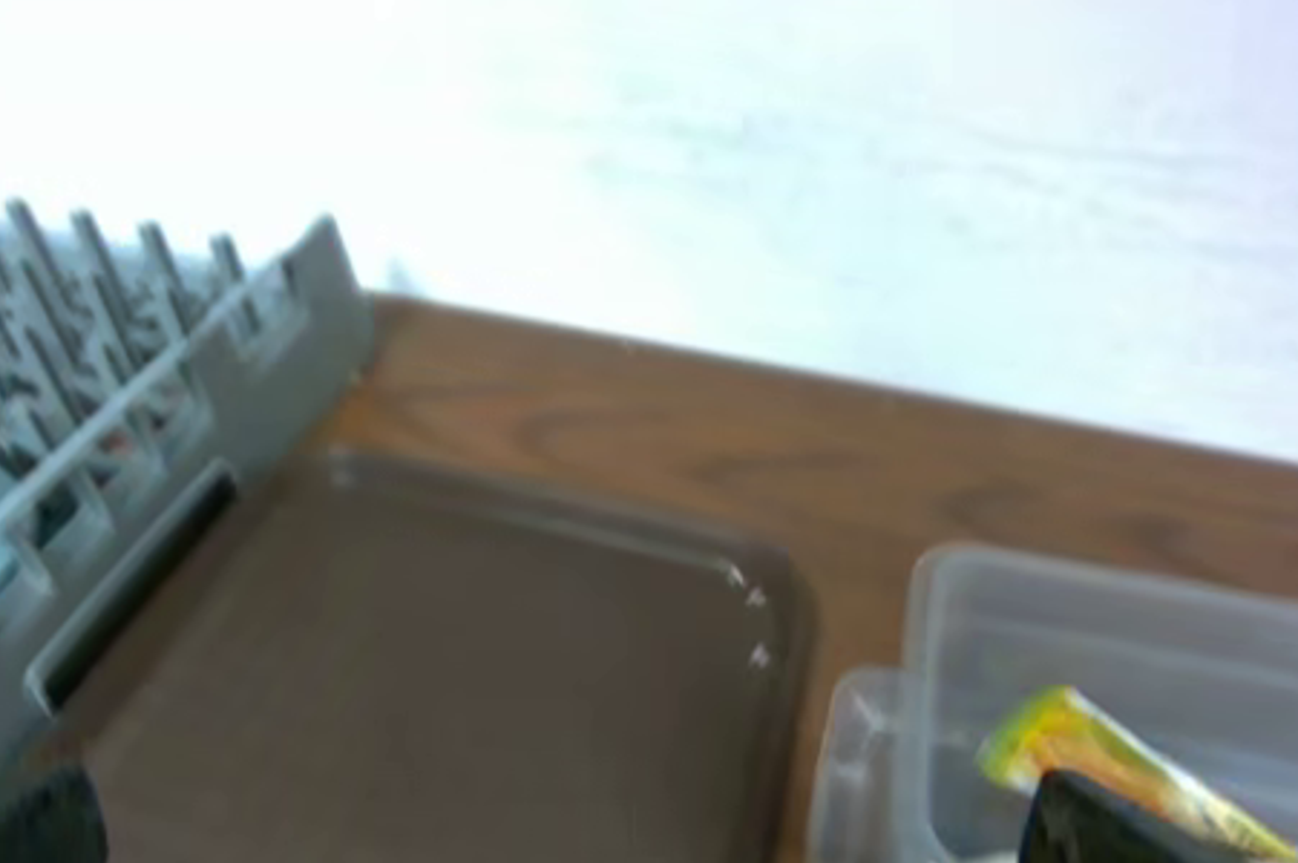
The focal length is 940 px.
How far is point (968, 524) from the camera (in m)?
0.481
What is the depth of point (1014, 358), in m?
0.519
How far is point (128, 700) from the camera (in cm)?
42.3
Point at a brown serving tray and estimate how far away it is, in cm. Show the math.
Location: (427, 723)
Opposite edges: (53, 742), (790, 742)
Apparent size = 790 - 53 = 737 px
Physical size ≈ 31.9 cm
Depth = focal length * physical size / apparent size = 940 * 31.9 / 737 = 40.7 cm
